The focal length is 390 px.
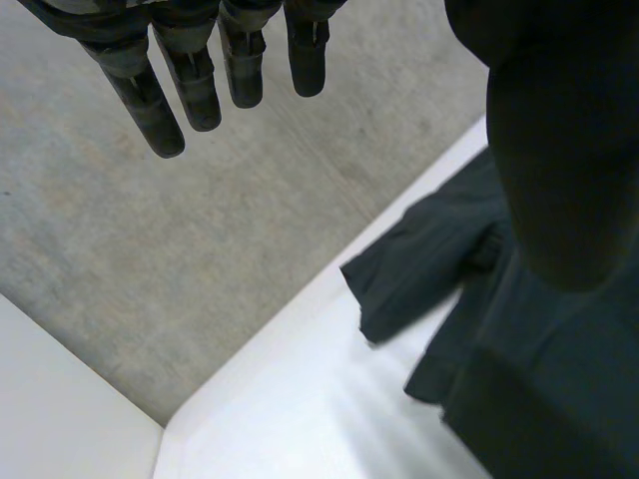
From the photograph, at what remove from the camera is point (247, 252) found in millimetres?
742

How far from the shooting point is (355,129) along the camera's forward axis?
0.772 metres

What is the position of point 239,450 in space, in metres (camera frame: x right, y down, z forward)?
(-0.095, 0.243, 0.454)

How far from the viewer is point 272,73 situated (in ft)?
2.368

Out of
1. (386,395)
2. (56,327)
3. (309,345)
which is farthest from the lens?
(56,327)

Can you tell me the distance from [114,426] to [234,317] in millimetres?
256

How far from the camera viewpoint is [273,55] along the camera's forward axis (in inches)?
28.31

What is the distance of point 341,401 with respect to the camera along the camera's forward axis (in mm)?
390

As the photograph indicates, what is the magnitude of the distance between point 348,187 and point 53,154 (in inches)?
20.46

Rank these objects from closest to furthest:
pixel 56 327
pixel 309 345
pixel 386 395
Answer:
pixel 386 395 → pixel 309 345 → pixel 56 327

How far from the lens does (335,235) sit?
2.566 ft

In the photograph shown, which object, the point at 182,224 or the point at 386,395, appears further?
the point at 182,224

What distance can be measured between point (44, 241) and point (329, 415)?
0.573 metres

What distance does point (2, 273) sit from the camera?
2.116 feet

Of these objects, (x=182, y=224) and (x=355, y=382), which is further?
(x=182, y=224)

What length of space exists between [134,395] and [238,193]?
41.8 cm

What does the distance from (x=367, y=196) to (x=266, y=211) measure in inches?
8.15

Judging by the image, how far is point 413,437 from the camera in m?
0.293

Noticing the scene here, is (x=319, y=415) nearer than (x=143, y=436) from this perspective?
Yes

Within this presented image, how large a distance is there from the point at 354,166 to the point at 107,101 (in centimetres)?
45.4

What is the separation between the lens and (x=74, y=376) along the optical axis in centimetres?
62.5

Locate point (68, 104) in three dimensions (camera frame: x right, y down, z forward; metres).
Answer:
(-0.418, -0.230, 0.644)

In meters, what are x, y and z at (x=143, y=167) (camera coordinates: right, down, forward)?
(-0.310, -0.133, 0.683)
